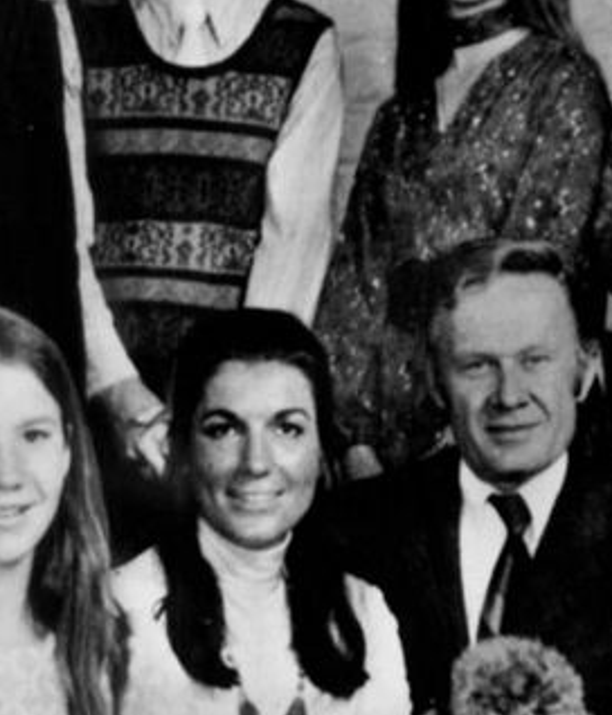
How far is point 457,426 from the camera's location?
2.83m

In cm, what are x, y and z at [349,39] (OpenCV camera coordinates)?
(5, -38, 289)

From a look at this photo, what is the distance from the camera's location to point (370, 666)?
282cm

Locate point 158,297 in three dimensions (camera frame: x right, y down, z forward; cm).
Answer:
(-18, -7, 290)

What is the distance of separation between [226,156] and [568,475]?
0.57 metres

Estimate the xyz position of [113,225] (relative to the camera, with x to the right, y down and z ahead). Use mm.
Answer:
(-236, -161, 2918)

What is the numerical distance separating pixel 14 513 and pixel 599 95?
86 centimetres

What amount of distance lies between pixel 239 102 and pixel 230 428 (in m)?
0.40

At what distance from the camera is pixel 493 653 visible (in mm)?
2810

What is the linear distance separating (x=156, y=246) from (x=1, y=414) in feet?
0.93

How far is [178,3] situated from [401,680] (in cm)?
87

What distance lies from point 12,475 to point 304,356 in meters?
0.38

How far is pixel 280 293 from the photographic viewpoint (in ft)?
9.47

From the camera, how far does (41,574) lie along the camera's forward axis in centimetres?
284

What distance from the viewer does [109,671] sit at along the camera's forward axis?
9.29 ft

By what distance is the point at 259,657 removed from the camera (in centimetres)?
283

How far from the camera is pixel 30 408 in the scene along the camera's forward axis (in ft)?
9.35

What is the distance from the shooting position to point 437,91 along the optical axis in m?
2.86
